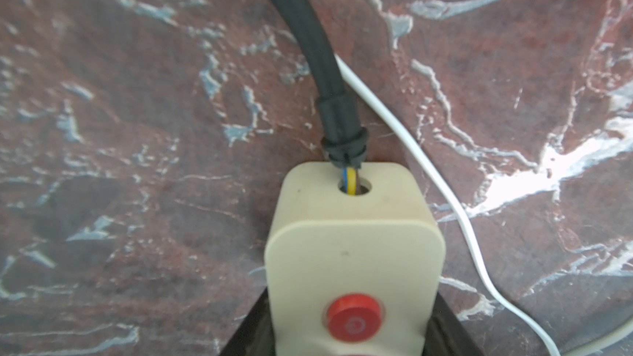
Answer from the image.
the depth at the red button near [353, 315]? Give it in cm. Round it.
7

